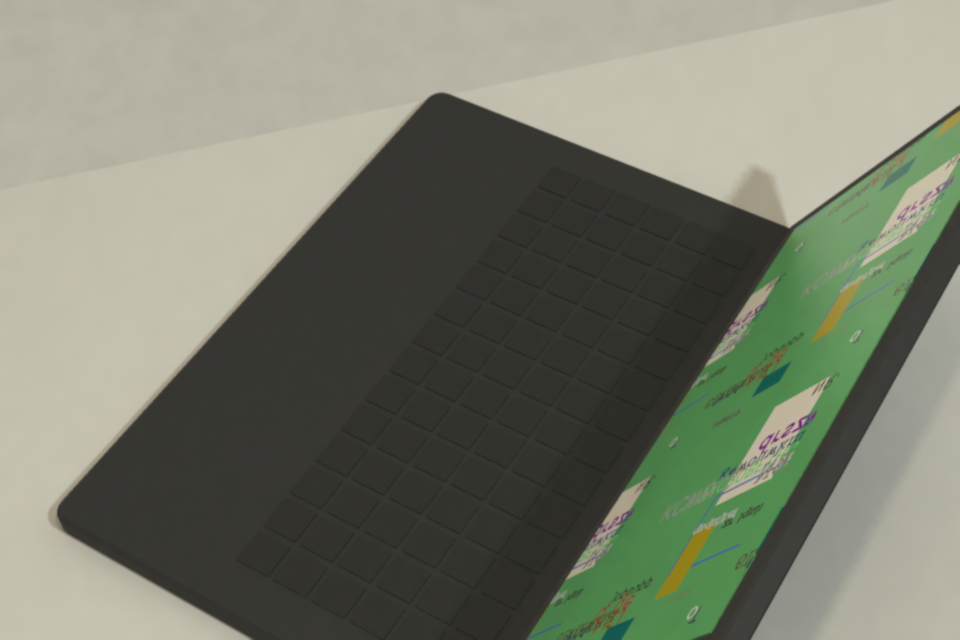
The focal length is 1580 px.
Work out how far the laptop at pixel (527,397) is from the camera's viewpoint. Answer in a sentence.
The laptop at pixel (527,397) appears at a camera distance of 0.70 m.
how far the spot at (245,453) from the laptop at pixel (527,397)
Answer in a sentence.
The vector from the spot at (245,453) to the laptop at pixel (527,397) has a length of 0.13 m.
For this image, determine the depth of the spot at (857,246). Answer in a sentence.
Relative to the camera, the spot at (857,246) sits at a depth of 0.63 m.
The spot at (525,453) — depth? Answer in a sentence.
From the viewpoint of this photo, the spot at (525,453) is 0.68 m away.
